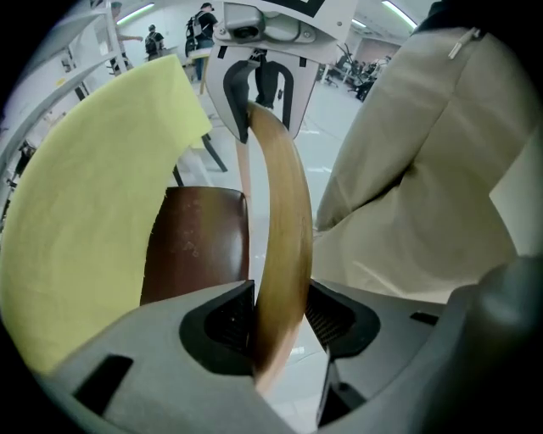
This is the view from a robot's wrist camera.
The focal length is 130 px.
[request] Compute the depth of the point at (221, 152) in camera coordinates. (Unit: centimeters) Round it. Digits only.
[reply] 98
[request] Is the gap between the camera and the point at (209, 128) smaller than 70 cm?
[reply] yes
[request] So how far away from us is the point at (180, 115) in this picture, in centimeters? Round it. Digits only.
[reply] 26
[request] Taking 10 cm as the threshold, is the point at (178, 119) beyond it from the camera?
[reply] yes
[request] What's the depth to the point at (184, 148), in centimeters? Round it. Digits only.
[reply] 32
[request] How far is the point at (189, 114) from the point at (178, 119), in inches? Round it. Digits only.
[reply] 2
